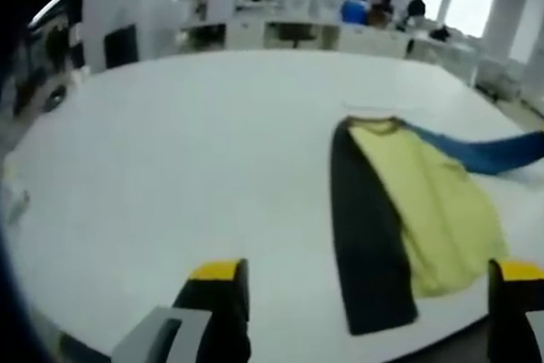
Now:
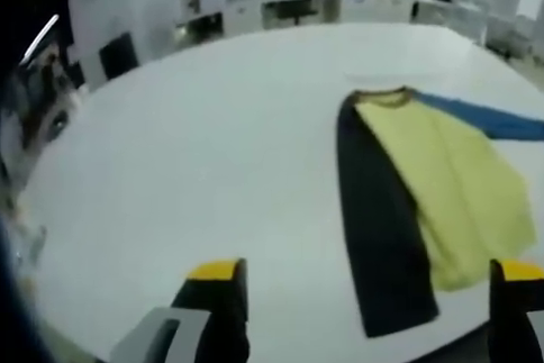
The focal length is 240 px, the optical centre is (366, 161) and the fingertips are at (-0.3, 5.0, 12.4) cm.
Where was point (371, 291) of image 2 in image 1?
[357, 293]
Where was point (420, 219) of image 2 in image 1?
[404, 234]
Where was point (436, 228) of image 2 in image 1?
[418, 242]
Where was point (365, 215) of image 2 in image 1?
[354, 226]
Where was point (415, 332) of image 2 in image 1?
[396, 332]
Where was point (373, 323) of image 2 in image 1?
[357, 322]
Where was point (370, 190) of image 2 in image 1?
[359, 205]
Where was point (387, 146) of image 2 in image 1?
[377, 168]
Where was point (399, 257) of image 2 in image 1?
[384, 266]
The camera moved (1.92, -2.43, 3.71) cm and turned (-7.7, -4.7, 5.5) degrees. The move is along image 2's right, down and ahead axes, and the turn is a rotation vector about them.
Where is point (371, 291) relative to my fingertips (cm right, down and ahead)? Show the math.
Match in image 1: (357, 293)
Lens distortion: noticeable, but triangulation still works here
With the camera's turn undone = (357, 293) rotated by (7.7, 4.7, -5.5) degrees = (387, 253)
Parallax in y = 253 - 291 = -38 px
Pixels from centre = 253 - 161 = 92 px
Depth = (focal length * move down - pixels from centre * move ahead) / parallax = (240 * (-2.43) - 92 * 3.71) / (-38) = (-583.2 - 341.32) / (-38) = -924.52 / (-38) = 24.3 cm
Right of the camera: about 0.6 cm
Down from the camera: about 14.8 cm
Offset = (right, down, depth) - fingertips = (0.6, 14.8, 24.3) - (-0.3, 5.0, 12.4) = (0.9, 9.8, 11.9) cm
Between the fingers? no
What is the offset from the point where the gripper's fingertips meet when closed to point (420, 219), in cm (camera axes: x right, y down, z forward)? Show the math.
Match in image 1: (404, 234)
Lens distortion: small
With the camera's turn undone = (404, 234) rotated by (7.7, 4.7, -5.5) degrees = (428, 196)
Parallax in y = 196 - 219 = -23 px
Pixels from centre = 196 - 161 = 35 px
Depth = (focal length * move down - pixels from centre * move ahead) / parallax = (240 * (-2.43) - 35 * 3.71) / (-23) = (-583.2 - 129.85) / (-23) = -713.05 / (-23) = 31.0 cm
Right of the camera: about 7.4 cm
Down from the camera: about 7.9 cm
Offset = (right, down, depth) - fingertips = (7.4, 7.9, 31.0) - (-0.3, 5.0, 12.4) = (7.7, 2.9, 18.6) cm
Between the fingers? no
